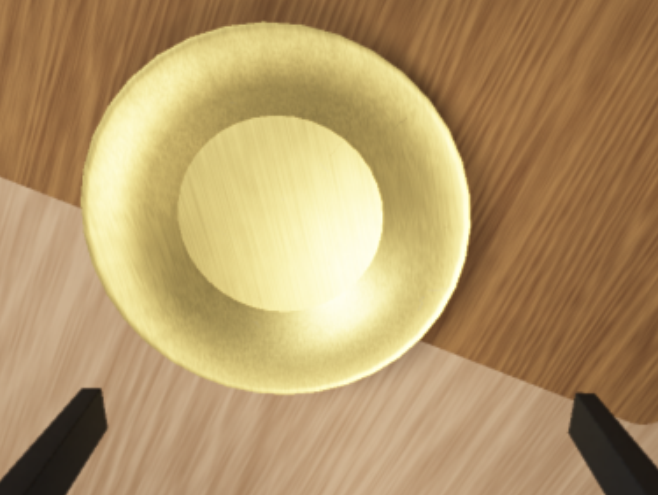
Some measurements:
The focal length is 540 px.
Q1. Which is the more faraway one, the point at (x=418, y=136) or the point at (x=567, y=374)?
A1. The point at (x=567, y=374)

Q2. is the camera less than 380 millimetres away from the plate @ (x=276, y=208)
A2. Yes

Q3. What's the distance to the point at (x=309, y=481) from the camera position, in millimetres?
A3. Approx. 295 millimetres

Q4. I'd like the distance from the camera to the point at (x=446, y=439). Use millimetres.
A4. Approx. 284 millimetres

